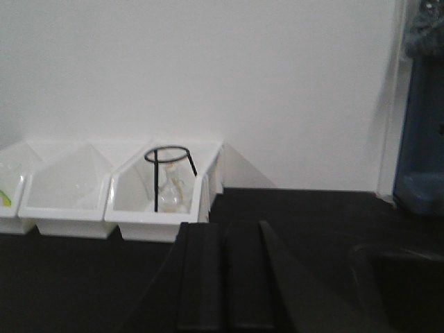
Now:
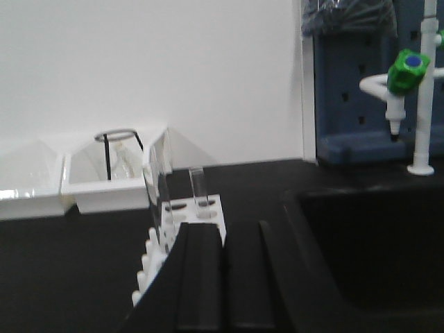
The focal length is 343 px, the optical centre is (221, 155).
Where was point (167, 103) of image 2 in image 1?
[225, 115]
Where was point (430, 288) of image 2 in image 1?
out of view
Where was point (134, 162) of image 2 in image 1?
[184, 186]
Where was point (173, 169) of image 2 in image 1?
[224, 188]
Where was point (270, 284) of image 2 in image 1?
on the gripper
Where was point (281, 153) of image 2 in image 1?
[350, 184]
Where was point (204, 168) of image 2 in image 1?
[258, 191]
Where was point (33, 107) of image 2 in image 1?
[84, 107]
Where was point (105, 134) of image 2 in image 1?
[155, 150]
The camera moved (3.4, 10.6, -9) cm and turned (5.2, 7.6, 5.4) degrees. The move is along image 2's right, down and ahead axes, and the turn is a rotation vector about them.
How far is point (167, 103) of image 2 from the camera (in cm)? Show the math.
In image 1: (225, 115)
Lens distortion: small
Corrected for the turn = (225, 115) rotated by (-5.2, -7.6, -5.4) degrees = (177, 148)
Shift in y = 148 - 103 = 45 px
Pixels from centre = 148 - 155 = -7 px
Depth = (focal length · move down - pixels from centre · move ahead) / shift = (343 · 10.6 - (-7) · (-9)) / 45 = (3635.8 - 63) / 45 = 3572.8 / 45 = 79.4 cm
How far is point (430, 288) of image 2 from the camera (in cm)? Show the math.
In image 1: out of view, so can't triangulate
Depth ≈ 64.3 cm
